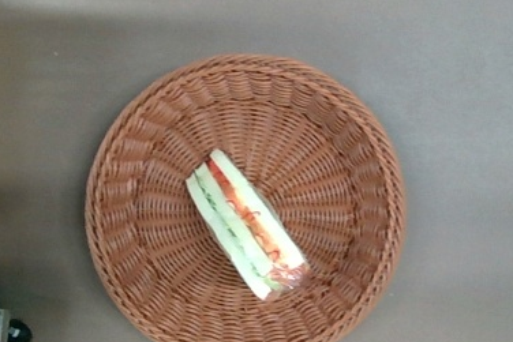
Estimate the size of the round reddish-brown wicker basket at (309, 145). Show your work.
Actual size ≈ 29.4 cm
Edges: (134, 323), (357, 99)
Apparent size = √((357 - 134)² + (323 - 99)²) = 316 px
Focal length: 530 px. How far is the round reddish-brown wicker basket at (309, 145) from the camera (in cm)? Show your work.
Distance = focal length × actual size / apparent size = 530 × 29.4 / 316 = 49.3 cm
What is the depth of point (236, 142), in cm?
51.8
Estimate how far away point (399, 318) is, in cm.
55.8
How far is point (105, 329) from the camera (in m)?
0.56
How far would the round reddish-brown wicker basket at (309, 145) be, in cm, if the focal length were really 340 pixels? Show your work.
Distance = focal length × actual size / apparent size = 340 × 29.4 / 316 = 31.6 cm
